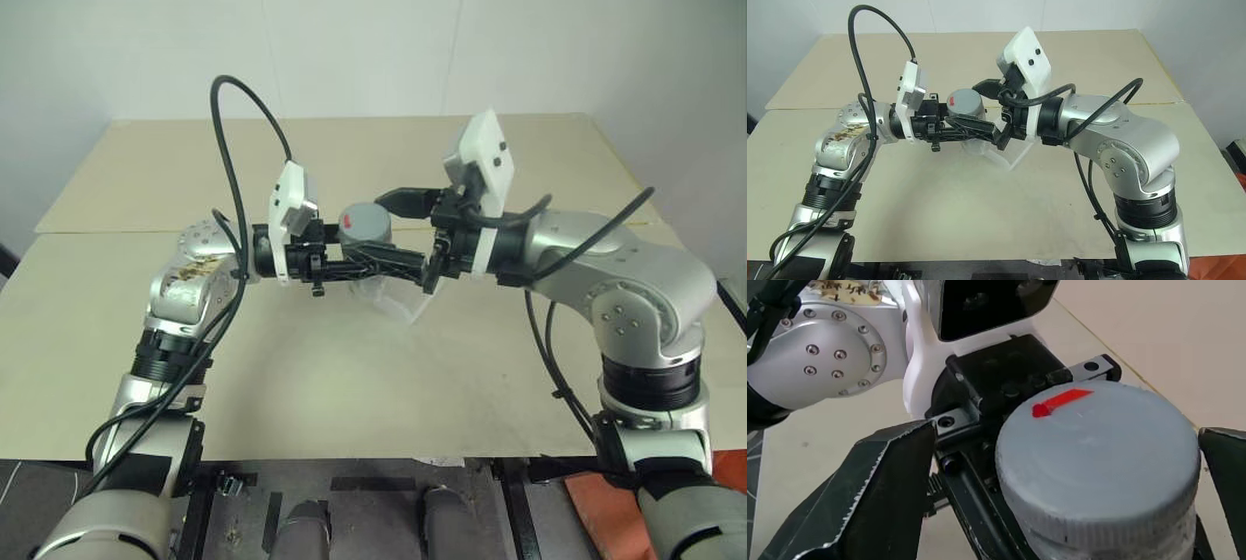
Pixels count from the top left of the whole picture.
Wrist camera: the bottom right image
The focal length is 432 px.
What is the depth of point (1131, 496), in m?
0.087
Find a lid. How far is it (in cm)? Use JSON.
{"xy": [1098, 452], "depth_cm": 9.7}
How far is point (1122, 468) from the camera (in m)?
0.093
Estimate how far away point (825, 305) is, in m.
0.203
